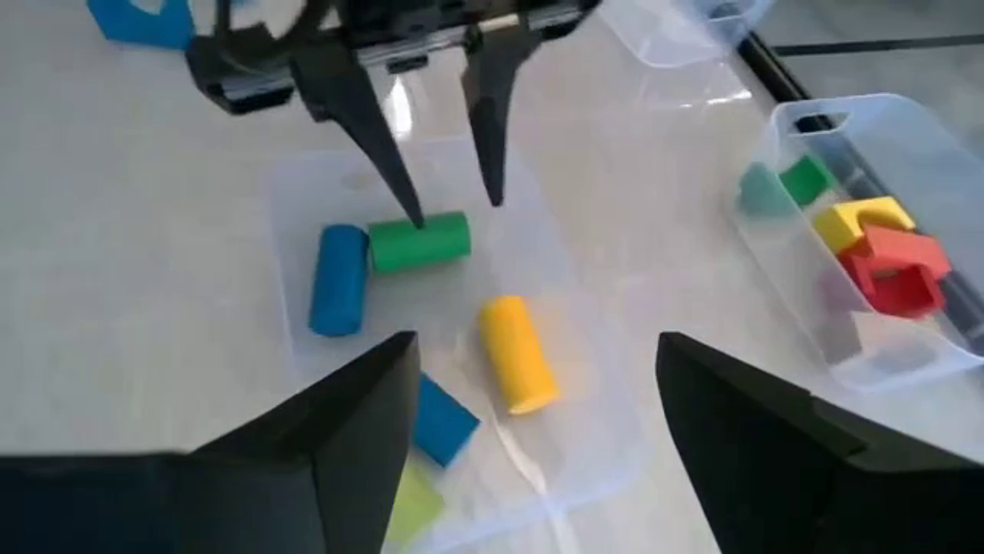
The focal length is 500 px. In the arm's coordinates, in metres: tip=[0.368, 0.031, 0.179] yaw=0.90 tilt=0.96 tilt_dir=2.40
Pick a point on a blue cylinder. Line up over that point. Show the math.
Blue cylinder: at (339, 277)
Where the gripper would land: (477, 506)
Gap right in the picture: about -0.083 m
Gap up in the picture: about 0.110 m
Picture right, in the arm's axes = (cos(yaw), sin(yaw)) = (cos(0.90), sin(0.90)) = (0.622, 0.783)
Picture up, in the arm's axes = (-sin(yaw), cos(yaw)) = (-0.783, 0.622)
Move = gap right * picture right + gap up * picture up = -0.083 * (0.622, 0.783) + 0.110 * (-0.783, 0.622) = (-0.138, 0.003) m
New position = tip + move = (0.368, 0.031) + (-0.138, 0.003) = (0.230, 0.034) m
Distance to move = sqrt((-0.138)^2 + 0.003^2) = 0.138 m
Lined up already (within 0.02 m)? 0.138 >= 0.02, so no
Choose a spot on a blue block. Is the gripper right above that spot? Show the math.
Blue block: at (443, 419)
Where the gripper would land: (477, 506)
Gap right in the picture: about -0.020 m
Gap up in the picture: about 0.034 m
Picture right, in the arm's axes = (cos(yaw), sin(yaw)) = (cos(0.90), sin(0.90)) = (0.622, 0.783)
Picture up, in the arm's axes = (-sin(yaw), cos(yaw)) = (-0.783, 0.622)
Move = gap right * picture right + gap up * picture up = -0.020 * (0.622, 0.783) + 0.034 * (-0.783, 0.622) = (-0.039, 0.005) m
New position = tip + move = (0.368, 0.031) + (-0.039, 0.005) = (0.329, 0.036) m
Distance to move = sqrt((-0.039)^2 + 0.005^2) = 0.039 m
Lined up (within 0.02 m)? 0.039 >= 0.02, so no
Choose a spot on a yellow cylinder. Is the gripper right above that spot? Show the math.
Yellow cylinder: at (515, 351)
Where the gripper would land: (477, 506)
Gap right in the picture: about 0.017 m
Gap up in the picture: about 0.073 m
Picture right, in the arm's axes = (cos(yaw), sin(yaw)) = (cos(0.90), sin(0.90)) = (0.622, 0.783)
Picture up, in the arm's axes = (-sin(yaw), cos(yaw)) = (-0.783, 0.622)
Move = gap right * picture right + gap up * picture up = 0.017 * (0.622, 0.783) + 0.073 * (-0.783, 0.622) = (-0.047, 0.059) m
New position = tip + move = (0.368, 0.031) + (-0.047, 0.059) = (0.321, 0.090) m
Distance to move = sqrt((-0.047)^2 + 0.059^2) = 0.075 m
Lined up (within 0.02 m)? 0.075 >= 0.02, so no
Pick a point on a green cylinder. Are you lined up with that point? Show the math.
Green cylinder: at (418, 242)
Where the gripper would land: (477, 506)
Gap right in the picture: about -0.040 m
Gap up in the picture: about 0.139 m
Picture right, in the arm's axes = (cos(yaw), sin(yaw)) = (cos(0.90), sin(0.90)) = (0.622, 0.783)
Picture up, in the arm's axes = (-sin(yaw), cos(yaw)) = (-0.783, 0.622)
Move = gap right * picture right + gap up * picture up = -0.040 * (0.622, 0.783) + 0.139 * (-0.783, 0.622) = (-0.134, 0.055) m
New position = tip + move = (0.368, 0.031) + (-0.134, 0.055) = (0.234, 0.086) m
Distance to move = sqrt((-0.134)^2 + 0.055^2) = 0.145 m
Lined up (within 0.02 m)? 0.145 >= 0.02, so no
